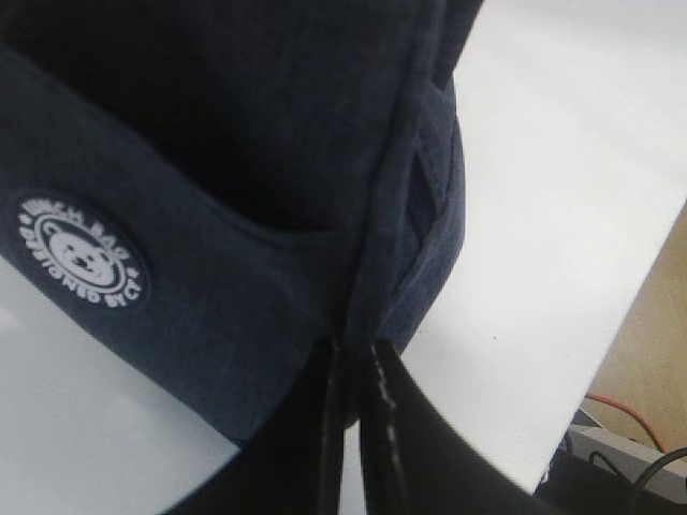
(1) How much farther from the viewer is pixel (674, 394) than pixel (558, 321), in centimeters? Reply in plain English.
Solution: Pixel (674, 394) sits 74.8 centimeters further back.
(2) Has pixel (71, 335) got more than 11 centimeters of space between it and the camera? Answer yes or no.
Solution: Yes.
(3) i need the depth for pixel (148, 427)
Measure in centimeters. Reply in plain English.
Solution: 23.1 centimeters, roughly.
